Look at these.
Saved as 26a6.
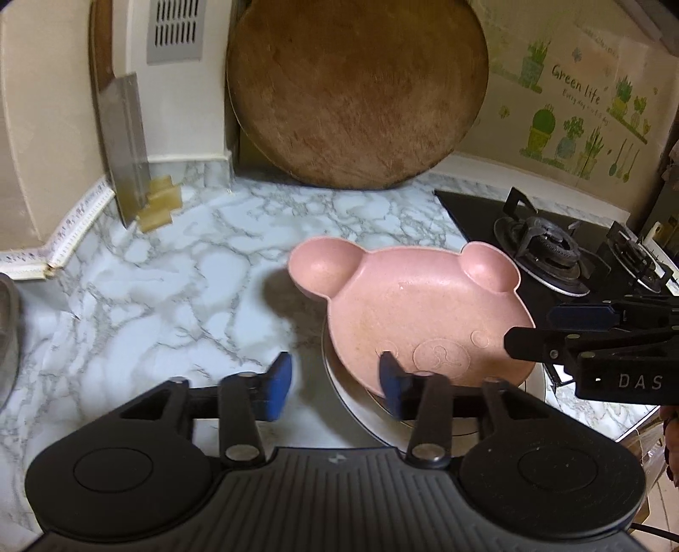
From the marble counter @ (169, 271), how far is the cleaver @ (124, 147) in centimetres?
About 18.4 cm
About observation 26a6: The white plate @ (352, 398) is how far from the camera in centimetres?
About 20.3 cm
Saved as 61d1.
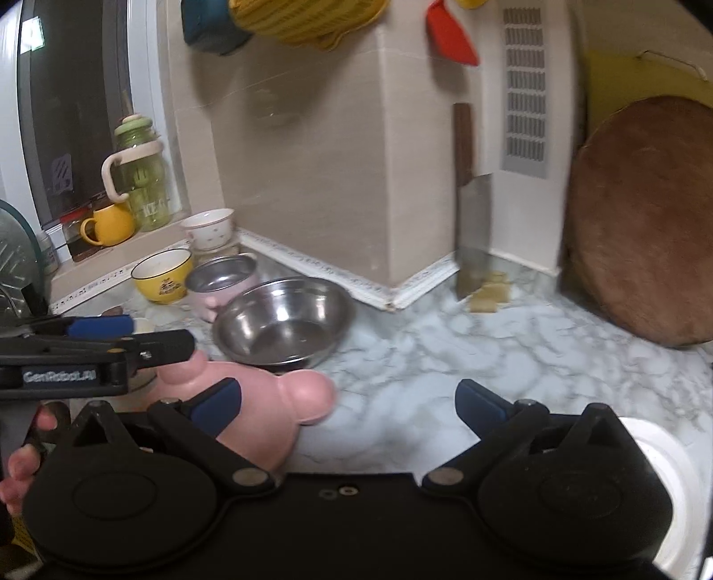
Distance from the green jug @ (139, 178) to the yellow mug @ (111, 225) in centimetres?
About 11.4 cm
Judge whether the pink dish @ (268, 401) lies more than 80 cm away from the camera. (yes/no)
No
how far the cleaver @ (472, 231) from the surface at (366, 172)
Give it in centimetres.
About 21.1 cm
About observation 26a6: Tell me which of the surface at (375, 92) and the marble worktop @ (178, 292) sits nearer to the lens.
The marble worktop @ (178, 292)
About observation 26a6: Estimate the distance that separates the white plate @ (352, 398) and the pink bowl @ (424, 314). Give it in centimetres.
About 11.6 cm
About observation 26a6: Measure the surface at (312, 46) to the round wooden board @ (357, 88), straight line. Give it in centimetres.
About 8.8 cm
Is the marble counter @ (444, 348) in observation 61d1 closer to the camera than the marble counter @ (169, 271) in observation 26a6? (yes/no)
No
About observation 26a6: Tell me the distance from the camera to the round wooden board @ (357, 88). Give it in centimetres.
About 37.8 cm
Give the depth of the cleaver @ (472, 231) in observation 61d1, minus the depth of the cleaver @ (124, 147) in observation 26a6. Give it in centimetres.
16.6 cm
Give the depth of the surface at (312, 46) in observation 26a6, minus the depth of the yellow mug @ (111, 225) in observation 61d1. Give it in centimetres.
-21.5 cm
